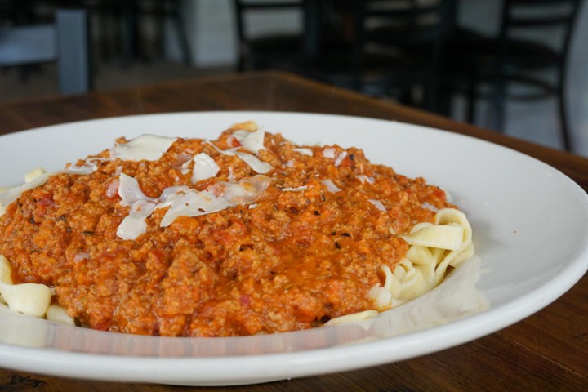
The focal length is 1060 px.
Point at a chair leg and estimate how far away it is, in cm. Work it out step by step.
Position in the image: (563, 120)
Opposite edges: (560, 87), (567, 150)
Size in the image = sqrt((567 - 560)**2 + (150 - 87)**2) = 63 px
True size ~ 20.0 cm
Depth = focal length * true size / size in the image = 1060 * 20.0 / 63 = 336.5 cm
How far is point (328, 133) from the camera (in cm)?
150.1
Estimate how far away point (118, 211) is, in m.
1.113
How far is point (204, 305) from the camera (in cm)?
100.8
